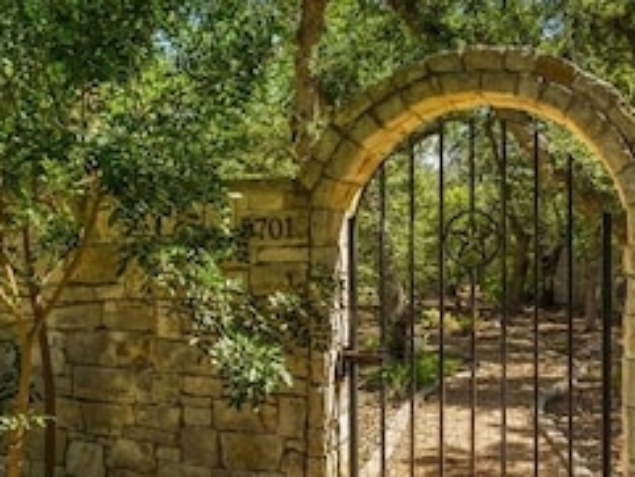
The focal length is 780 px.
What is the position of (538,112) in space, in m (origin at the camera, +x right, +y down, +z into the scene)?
(1.08, -0.62, 3.74)

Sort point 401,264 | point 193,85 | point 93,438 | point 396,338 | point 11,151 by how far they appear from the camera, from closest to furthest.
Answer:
1. point 11,151
2. point 193,85
3. point 93,438
4. point 396,338
5. point 401,264

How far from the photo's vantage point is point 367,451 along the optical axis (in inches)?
236

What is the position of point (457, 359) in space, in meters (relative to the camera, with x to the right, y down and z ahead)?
(1.83, 1.57, 10.04)

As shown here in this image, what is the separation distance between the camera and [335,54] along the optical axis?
8978 mm

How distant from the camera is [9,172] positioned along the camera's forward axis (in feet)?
9.18

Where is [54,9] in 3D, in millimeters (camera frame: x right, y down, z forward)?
(-940, -825, 2854)

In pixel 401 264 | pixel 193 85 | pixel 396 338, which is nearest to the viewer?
pixel 193 85

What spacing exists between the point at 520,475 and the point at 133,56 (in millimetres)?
4508

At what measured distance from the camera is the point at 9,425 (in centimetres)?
324

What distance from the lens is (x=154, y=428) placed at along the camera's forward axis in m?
4.50

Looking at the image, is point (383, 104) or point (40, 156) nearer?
point (40, 156)

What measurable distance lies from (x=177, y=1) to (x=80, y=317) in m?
2.22

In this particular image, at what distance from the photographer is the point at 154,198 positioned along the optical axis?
314cm

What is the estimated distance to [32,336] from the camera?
142 inches

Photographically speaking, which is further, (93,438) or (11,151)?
(93,438)

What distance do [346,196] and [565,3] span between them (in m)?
6.48

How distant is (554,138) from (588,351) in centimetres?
559

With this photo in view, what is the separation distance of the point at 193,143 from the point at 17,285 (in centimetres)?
114

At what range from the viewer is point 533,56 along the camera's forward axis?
3662 millimetres

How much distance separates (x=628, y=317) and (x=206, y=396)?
7.41 feet

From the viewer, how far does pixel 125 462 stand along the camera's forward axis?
460cm
